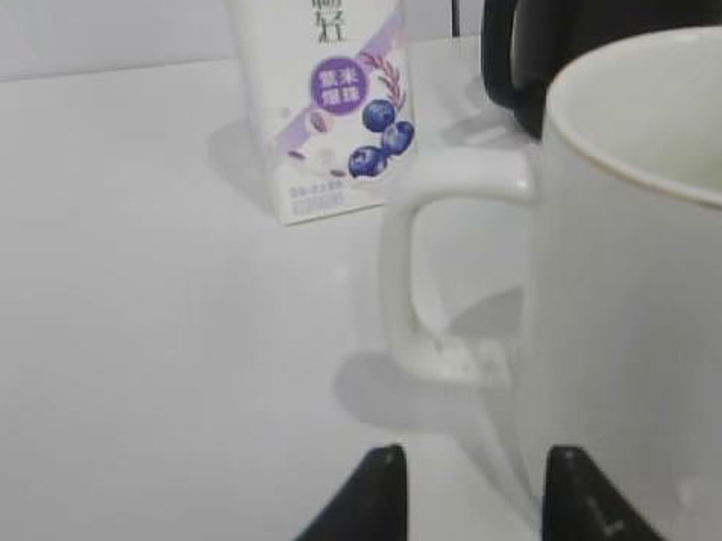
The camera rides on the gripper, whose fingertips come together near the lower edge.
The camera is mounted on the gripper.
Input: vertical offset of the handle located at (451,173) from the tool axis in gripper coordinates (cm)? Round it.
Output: 5 up
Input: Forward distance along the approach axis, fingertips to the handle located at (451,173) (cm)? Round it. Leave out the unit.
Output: 4
